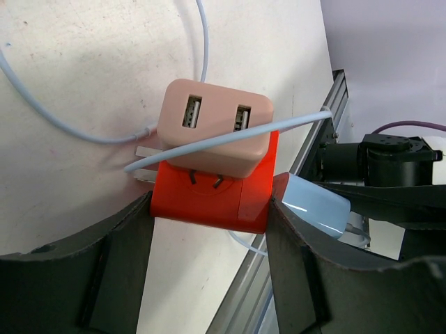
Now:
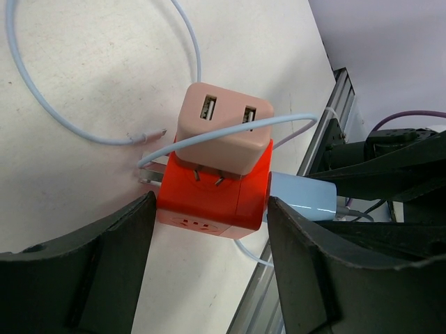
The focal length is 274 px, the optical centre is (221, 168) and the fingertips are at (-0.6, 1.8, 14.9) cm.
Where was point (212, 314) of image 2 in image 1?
[203, 295]
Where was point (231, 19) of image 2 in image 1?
out of view
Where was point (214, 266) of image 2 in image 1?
[208, 249]
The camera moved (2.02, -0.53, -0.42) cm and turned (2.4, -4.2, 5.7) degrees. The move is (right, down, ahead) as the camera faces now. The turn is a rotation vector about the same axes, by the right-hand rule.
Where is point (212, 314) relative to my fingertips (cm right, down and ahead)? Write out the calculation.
Same point in image 1: (203, 295)
Lens distortion: small
Corrected for the turn = (203, 295) rotated by (-2.4, 4.2, -5.7) degrees = (236, 309)
Shift in x = 236 - 212 = 24 px
Pixels from centre = 236 - 221 = 15 px
Depth = (focal length * move right - pixels from centre * move ahead) / shift = (274 * 2.02 - 15 * (-0.42)) / 24 = (553.48 - (-6.3)) / 24 = 559.78 / 24 = 23.3 cm
Right of the camera = (x - centre x) * depth / focal length = (212 - 221) * 23.3 / 274 = -0.8 cm
Down from the camera = (y - centre y) * depth / focal length = (314 - 168) * 23.3 / 274 = 12.4 cm
Offset = (right, down, depth) - fingertips = (-0.8, 12.4, 23.3) - (-0.6, 1.8, 14.9) = (-0.2, 10.6, 8.4) cm
Between the fingers? no
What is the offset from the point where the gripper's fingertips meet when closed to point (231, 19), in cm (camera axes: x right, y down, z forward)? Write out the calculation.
Same point in image 1: out of view, so can't triangulate
Estimated depth ≈ 29.1 cm
Right of the camera ≈ 1.0 cm
Down from the camera ≈ -16.1 cm
Offset = (right, down, depth) - fingertips = (1.0, -16.1, 29.1) - (-0.6, 1.8, 14.9) = (1.6, -17.9, 14.2) cm
Between the fingers? no
